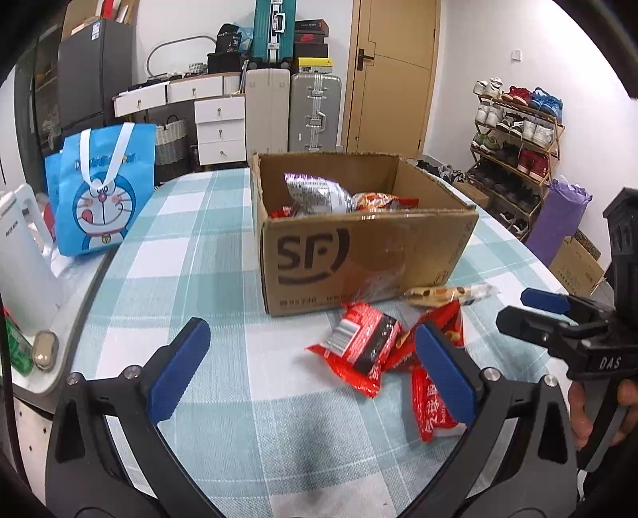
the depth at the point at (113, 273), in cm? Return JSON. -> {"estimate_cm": 31.8}
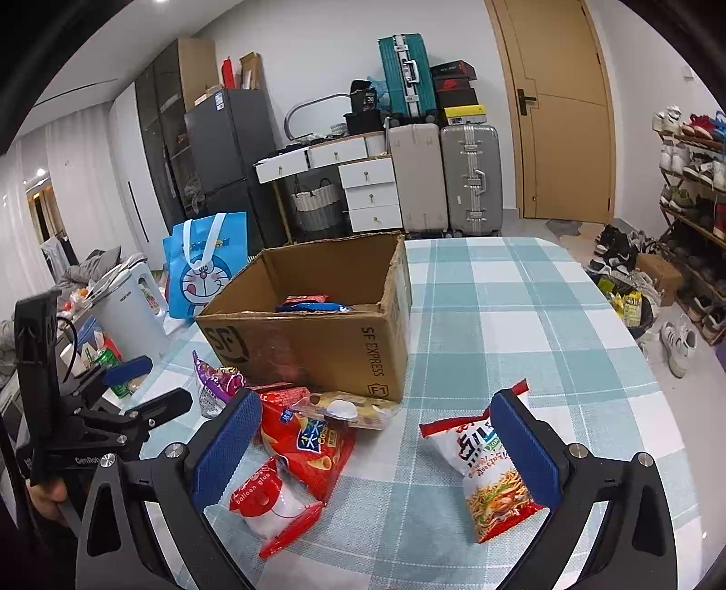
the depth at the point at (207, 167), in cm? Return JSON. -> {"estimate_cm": 207.1}
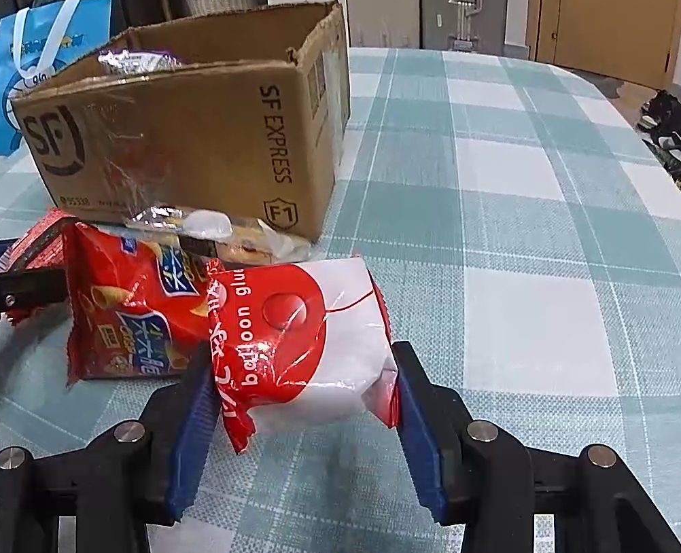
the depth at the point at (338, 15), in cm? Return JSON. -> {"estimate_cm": 25.6}
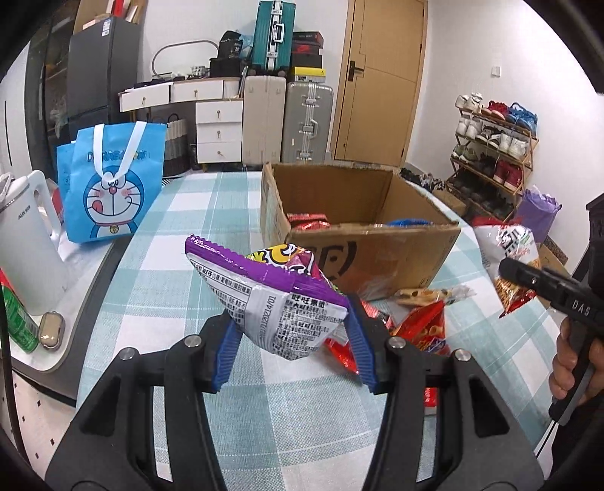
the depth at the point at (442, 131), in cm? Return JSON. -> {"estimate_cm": 230.7}
